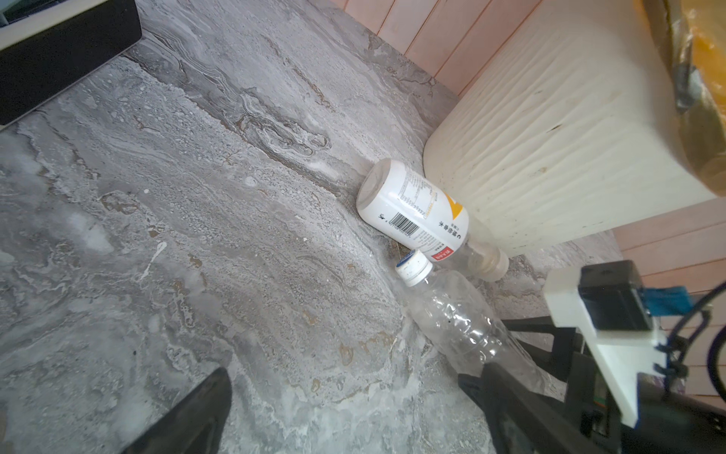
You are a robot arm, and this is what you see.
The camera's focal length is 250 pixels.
1. Which way is the white-labelled bottle at pixel (412, 208), left or right of the gripper jaws?
right
2. How far is the white-labelled bottle at pixel (412, 208) in front of your fingers, counting only the direction they point? Use millimetres.
156
